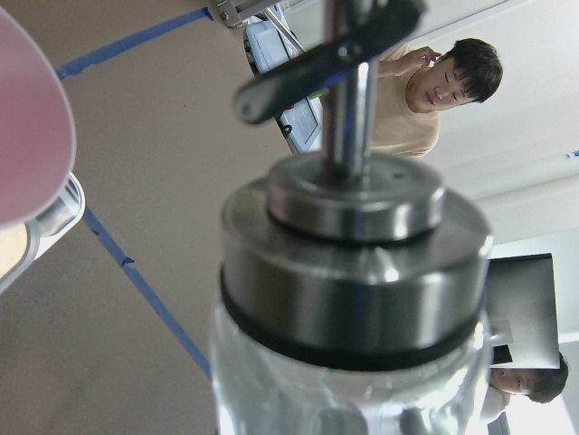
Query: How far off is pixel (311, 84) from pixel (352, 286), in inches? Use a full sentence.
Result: The segment joining pixel (352, 286) and pixel (311, 84) has a length of 3.9 inches.
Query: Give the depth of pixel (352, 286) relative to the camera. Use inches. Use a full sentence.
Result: Measured from the camera, pixel (352, 286) is 7.9 inches away.
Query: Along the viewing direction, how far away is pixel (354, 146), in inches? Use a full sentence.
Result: The range from the camera to pixel (354, 146) is 9.0 inches.
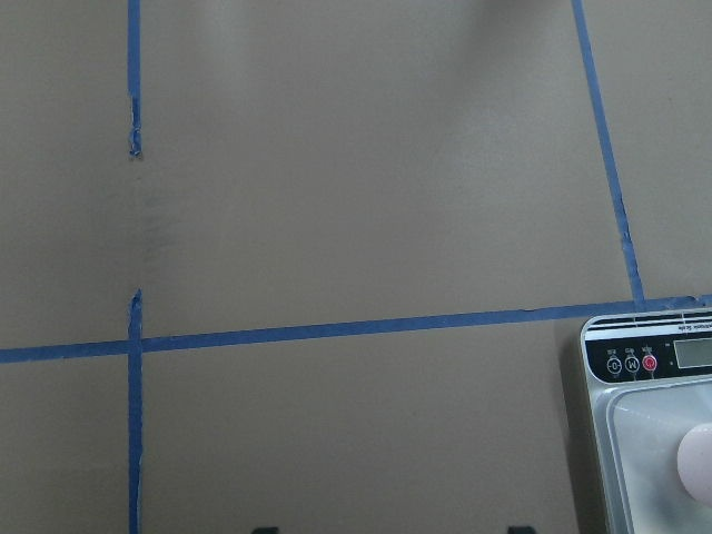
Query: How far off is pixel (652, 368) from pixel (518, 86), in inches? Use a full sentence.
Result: The segment joining pixel (518, 86) and pixel (652, 368) has a length of 10.3 inches.
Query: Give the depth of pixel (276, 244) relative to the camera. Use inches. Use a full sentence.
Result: Measured from the camera, pixel (276, 244) is 16.0 inches away.
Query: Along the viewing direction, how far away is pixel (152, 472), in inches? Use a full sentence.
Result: The range from the camera to pixel (152, 472) is 14.3 inches.
